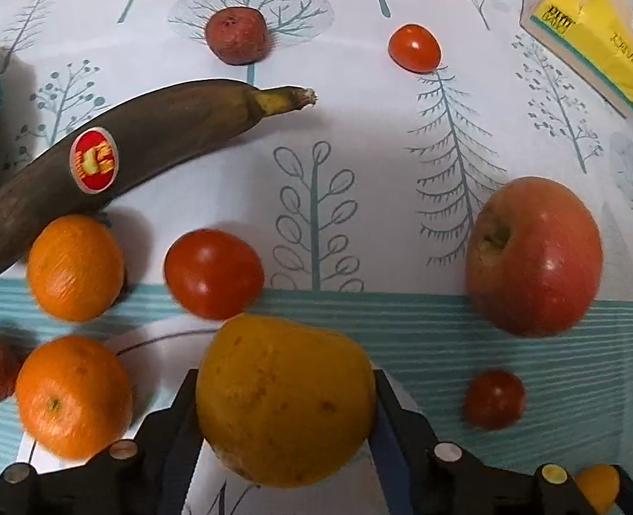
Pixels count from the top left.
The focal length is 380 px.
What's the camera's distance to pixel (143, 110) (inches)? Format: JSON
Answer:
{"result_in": 4.9}
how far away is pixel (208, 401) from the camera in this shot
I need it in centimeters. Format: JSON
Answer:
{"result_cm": 8.9}
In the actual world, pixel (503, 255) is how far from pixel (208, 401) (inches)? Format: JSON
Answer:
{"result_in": 4.4}
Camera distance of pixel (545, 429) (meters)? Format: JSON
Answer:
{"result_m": 0.157}
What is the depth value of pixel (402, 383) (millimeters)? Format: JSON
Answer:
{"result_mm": 150}
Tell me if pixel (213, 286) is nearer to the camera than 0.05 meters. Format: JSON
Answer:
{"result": false}
